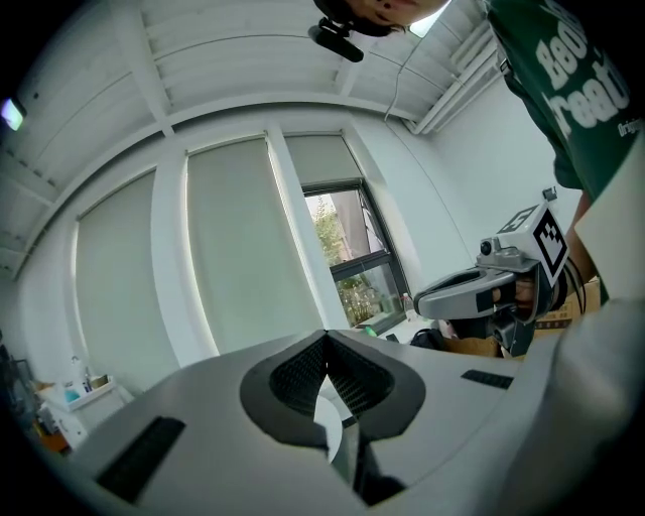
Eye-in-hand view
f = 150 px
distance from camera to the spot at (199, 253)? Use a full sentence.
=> The range from the camera to the spot at (199, 253) is 880 mm.
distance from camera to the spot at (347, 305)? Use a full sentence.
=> The range from the camera to the spot at (347, 305) is 1270 mm.
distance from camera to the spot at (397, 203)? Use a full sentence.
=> The range from the camera to the spot at (397, 203) is 1179 mm.
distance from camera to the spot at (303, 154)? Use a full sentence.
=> The range from the camera to the spot at (303, 154) is 1235 mm.
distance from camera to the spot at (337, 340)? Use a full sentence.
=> The range from the camera to the spot at (337, 340) is 88 mm.
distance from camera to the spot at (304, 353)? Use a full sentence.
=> The range from the camera to the spot at (304, 353) is 76 mm.
